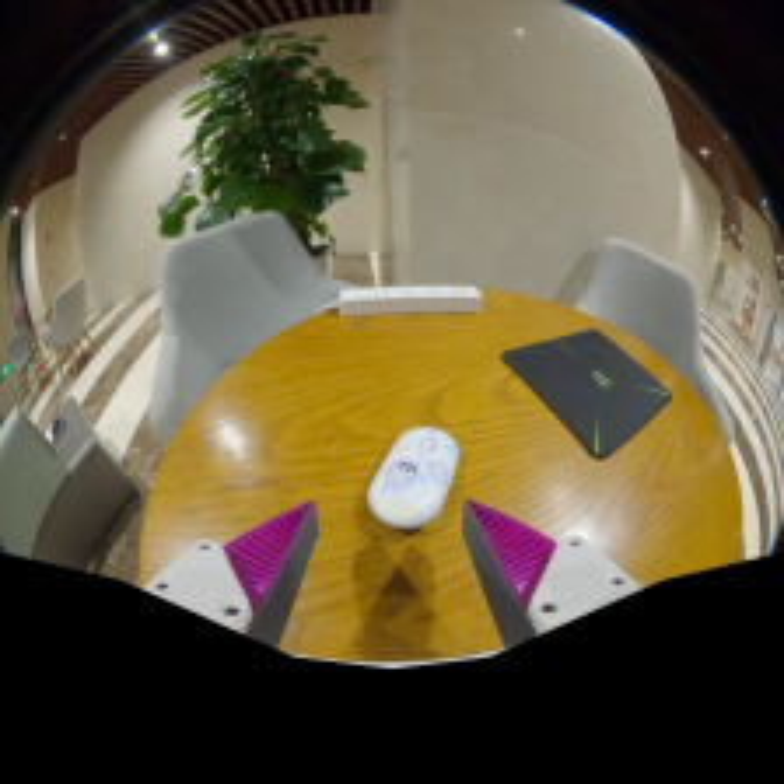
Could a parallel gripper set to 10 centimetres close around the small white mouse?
yes
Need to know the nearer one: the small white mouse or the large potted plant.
small white mouse
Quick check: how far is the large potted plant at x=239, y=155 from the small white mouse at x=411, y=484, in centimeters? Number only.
141.0
